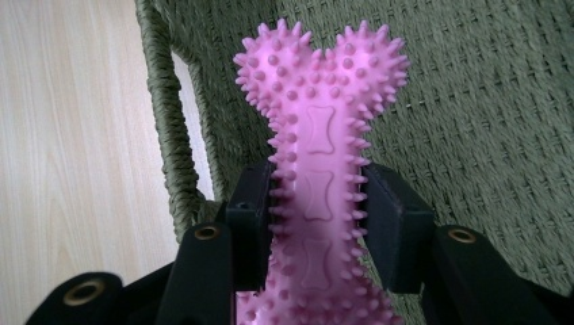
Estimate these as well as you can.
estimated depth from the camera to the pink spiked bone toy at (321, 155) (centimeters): 7.9
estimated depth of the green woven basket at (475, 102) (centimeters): 20.8
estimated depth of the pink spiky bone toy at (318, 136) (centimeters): 7.9
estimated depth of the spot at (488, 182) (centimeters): 20.2
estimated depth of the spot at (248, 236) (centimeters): 6.9
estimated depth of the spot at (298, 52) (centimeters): 8.0
